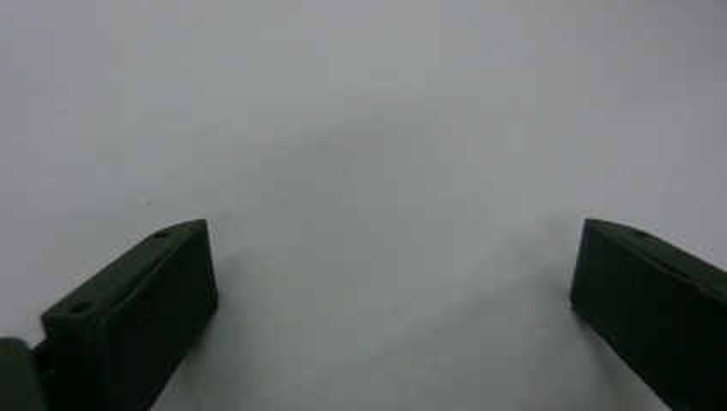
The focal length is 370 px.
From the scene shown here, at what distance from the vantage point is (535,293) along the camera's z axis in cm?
10.3

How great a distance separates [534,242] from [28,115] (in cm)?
16.8

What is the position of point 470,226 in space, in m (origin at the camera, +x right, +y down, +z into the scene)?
(0.032, 0.006, 0.112)

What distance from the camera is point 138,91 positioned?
130 mm

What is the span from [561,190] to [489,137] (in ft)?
0.093

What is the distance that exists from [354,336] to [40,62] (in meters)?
0.146

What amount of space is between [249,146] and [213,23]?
0.059 meters

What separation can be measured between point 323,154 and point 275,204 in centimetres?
2.3

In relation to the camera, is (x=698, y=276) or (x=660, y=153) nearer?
(x=698, y=276)

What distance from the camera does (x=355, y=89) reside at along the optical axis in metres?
0.130

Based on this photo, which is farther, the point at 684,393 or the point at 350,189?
the point at 350,189

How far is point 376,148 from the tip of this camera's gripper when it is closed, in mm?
28

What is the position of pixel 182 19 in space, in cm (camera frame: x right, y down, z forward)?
(-7.0, -7.2, 14.3)

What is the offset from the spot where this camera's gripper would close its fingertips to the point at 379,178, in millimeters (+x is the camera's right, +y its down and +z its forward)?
(-5, -16, 2)

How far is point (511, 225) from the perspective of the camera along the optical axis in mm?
113

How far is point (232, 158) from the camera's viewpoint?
0.392 ft

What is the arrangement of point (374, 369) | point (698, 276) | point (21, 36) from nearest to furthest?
point (698, 276), point (374, 369), point (21, 36)

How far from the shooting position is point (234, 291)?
0.295ft

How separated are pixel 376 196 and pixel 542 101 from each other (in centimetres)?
7.3

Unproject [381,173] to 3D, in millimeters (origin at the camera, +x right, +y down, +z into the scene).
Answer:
(6, -10, 117)

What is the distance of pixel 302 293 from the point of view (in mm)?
103

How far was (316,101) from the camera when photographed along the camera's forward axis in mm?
127

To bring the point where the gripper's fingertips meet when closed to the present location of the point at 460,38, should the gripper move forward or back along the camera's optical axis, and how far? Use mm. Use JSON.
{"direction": "forward", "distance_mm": 30}

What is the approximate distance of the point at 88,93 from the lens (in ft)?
0.424

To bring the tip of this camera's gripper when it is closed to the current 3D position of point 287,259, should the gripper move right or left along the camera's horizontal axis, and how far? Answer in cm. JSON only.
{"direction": "left", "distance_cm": 3.2}

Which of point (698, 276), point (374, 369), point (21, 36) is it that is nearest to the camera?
point (698, 276)

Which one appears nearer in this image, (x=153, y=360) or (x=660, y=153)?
(x=153, y=360)
